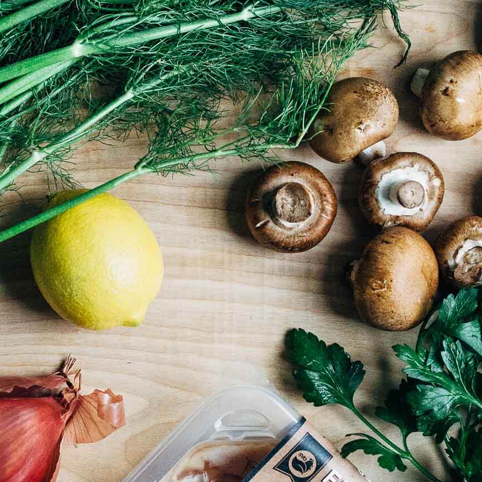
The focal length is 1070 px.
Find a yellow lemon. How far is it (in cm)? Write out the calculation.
Location: (96, 262)
Edge pixels: (53, 197), (138, 324)
Span in pixels = √((138 - 53)² + (324 - 197)²) = 153 px
Actual span ≈ 7.8 cm
Depth = focal length × actual span / span in pixels = 1070 × 7.8 / 153 = 54.5 cm
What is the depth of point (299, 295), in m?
0.60
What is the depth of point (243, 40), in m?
0.56
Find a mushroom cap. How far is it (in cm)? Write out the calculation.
Location: (394, 279)
Edge pixels: (384, 328), (406, 228)
Span in pixels = √((406 - 384)² + (328 - 228)²) = 102 px
Actual span ≈ 5.5 cm
Depth = focal length × actual span / span in pixels = 1070 × 5.5 / 102 = 57.7 cm
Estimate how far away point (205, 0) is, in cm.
55.7
